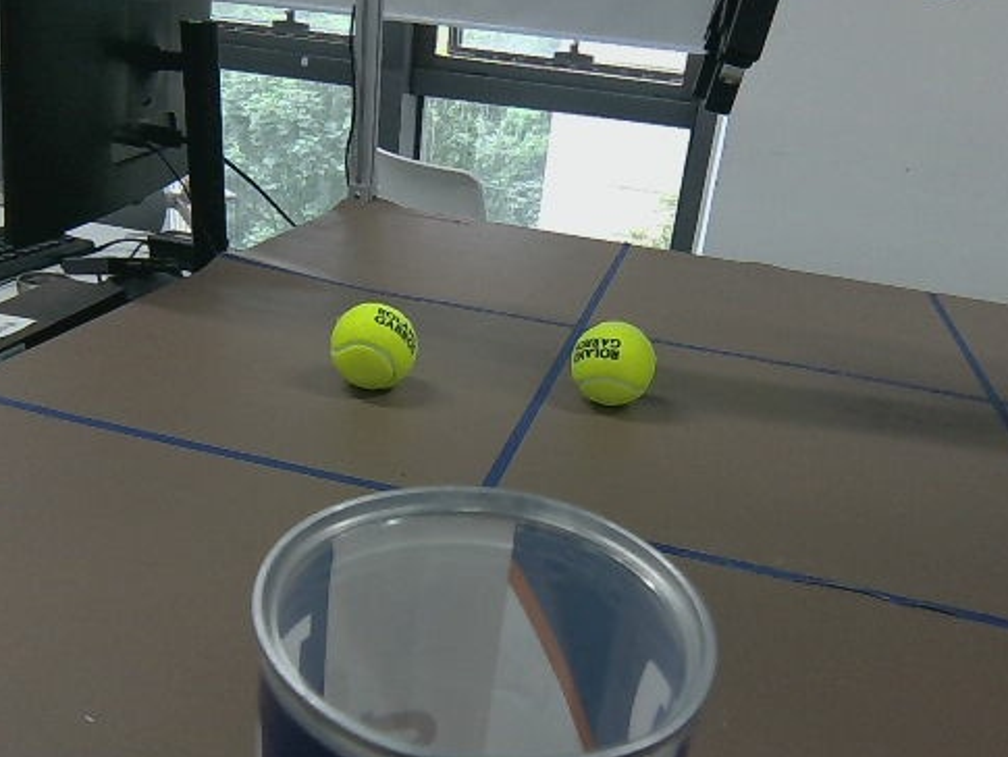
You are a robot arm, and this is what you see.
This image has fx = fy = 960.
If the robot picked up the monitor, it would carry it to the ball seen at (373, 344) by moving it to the right in the frame.
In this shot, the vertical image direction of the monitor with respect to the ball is up.
